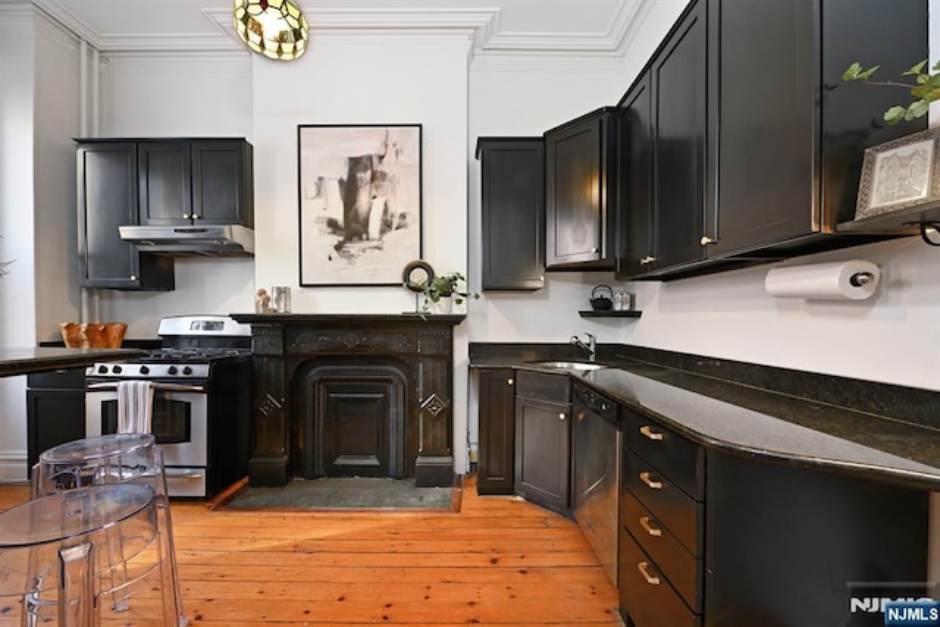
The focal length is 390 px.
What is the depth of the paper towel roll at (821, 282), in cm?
128.7
